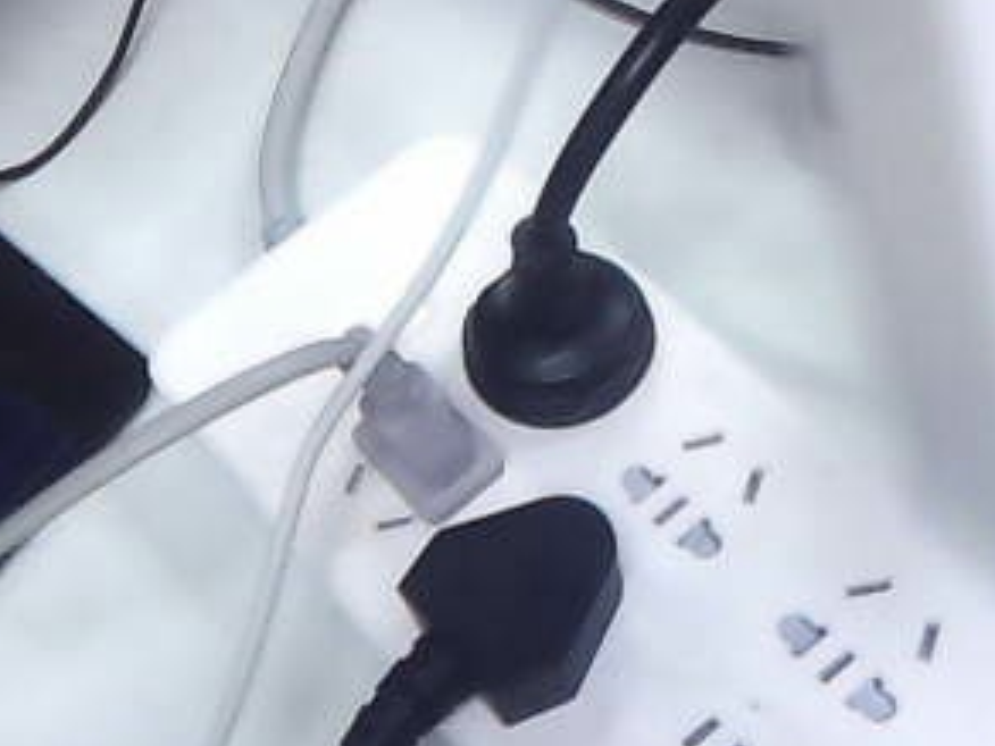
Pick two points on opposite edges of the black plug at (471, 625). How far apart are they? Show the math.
Real size: about 3.5 cm
Opposite edges: (435, 537), (511, 720)
Size in the image = sqrt((511 - 435)^2 + (720 - 537)^2) = 198 px
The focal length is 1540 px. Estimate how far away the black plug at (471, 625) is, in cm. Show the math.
Depth = focal length * real size / size in the image = 1540 * 3.5 / 198 = 27.2 cm
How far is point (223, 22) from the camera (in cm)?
41.9
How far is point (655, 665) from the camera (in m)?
0.276
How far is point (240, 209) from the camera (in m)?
0.385
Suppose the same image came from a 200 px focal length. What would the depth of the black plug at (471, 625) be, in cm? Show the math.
Depth = focal length * real size / size in the image = 200 * 3.5 / 198 = 3.5 cm
